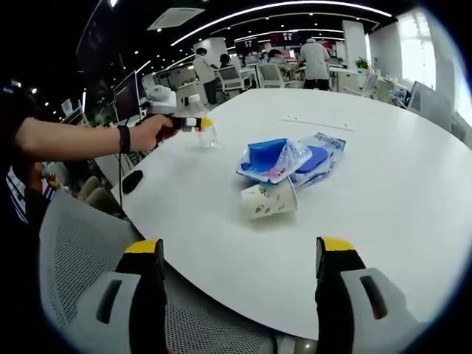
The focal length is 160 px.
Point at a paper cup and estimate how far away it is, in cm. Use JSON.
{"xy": [268, 198], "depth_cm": 22.7}
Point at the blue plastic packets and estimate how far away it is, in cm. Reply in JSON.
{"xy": [291, 158], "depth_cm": 22.3}
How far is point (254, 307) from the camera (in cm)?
15.0
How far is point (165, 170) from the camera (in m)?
0.452
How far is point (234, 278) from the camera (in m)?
0.191
